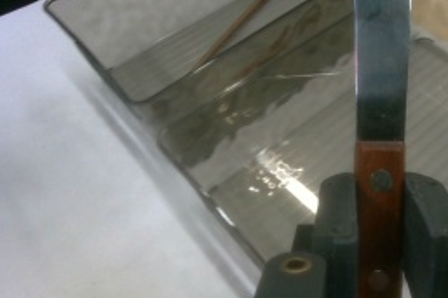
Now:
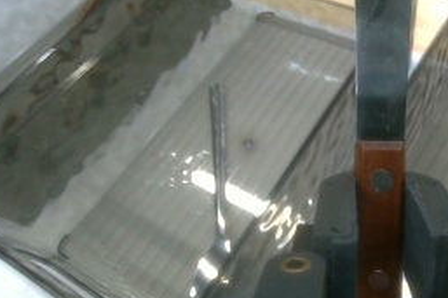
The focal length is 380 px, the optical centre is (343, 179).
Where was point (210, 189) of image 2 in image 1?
hidden
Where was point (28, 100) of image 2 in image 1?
[231, 66]
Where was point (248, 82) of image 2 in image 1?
hidden
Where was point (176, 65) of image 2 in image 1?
[345, 67]
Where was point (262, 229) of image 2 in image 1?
hidden
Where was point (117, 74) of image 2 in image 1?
[305, 64]
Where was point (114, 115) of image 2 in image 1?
[287, 97]
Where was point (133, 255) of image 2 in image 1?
[269, 222]
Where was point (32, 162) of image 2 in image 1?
[222, 120]
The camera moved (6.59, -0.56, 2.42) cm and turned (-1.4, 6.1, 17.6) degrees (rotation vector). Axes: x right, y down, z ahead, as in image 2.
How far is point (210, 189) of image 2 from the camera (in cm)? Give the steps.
Same point in image 1: hidden, so can't triangulate
Depth ≈ 26.5 cm
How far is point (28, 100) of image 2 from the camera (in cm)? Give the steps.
Same point in image 1: (231, 66)
Lens distortion: small
Corrected for the turn = (231, 66) rotated by (1.4, -6.1, -17.6) degrees = (153, 98)
Parallax in x = 153 - 28 = 125 px
Pixels from centre = 153 - 343 = -190 px
Depth = (focal length × move right - pixels from centre × move ahead) / parallax = (380 × 6.59 - (-190) × 2.42) / 125 = (2504.2 - (-459.8)) / 125 = 2964 / 125 = 23.7 cm
